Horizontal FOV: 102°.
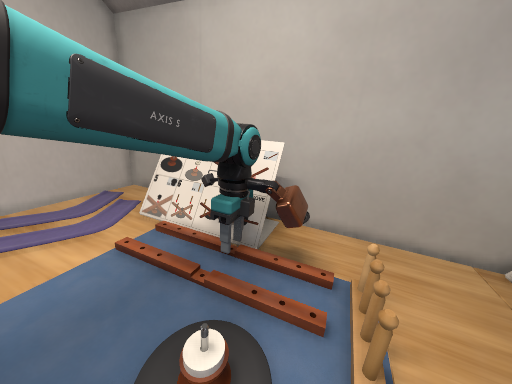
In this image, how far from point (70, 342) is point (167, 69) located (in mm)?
827

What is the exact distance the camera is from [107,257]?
1.450 ft

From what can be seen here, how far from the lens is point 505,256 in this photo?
0.52m

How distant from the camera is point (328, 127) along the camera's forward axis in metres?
0.60

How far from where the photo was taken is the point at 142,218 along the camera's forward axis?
2.135 ft

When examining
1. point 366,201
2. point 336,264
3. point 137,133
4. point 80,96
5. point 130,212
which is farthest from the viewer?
point 130,212

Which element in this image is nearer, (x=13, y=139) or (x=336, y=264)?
(x=336, y=264)

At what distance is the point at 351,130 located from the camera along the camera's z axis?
580 millimetres

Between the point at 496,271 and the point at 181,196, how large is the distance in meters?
0.88

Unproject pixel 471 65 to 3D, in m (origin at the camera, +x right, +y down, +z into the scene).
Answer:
(0.477, -0.280, 0.456)

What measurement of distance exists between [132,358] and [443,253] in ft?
2.42

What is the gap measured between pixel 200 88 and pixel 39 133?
666 mm

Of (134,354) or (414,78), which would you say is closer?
(134,354)

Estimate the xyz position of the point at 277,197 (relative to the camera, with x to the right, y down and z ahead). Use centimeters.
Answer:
(4.2, 1.1, 40.1)

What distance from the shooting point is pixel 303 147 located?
643mm

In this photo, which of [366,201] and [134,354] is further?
[366,201]

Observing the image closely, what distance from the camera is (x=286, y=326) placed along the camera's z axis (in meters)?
0.32

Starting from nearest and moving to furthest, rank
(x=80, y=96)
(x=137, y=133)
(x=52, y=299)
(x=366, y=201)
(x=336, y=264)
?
1. (x=80, y=96)
2. (x=137, y=133)
3. (x=52, y=299)
4. (x=336, y=264)
5. (x=366, y=201)

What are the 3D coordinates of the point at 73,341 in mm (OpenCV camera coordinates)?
(-243, 199, 275)

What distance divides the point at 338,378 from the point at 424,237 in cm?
49.7

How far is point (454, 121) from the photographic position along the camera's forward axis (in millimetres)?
490

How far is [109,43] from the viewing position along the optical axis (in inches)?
31.88

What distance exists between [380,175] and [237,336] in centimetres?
53.7
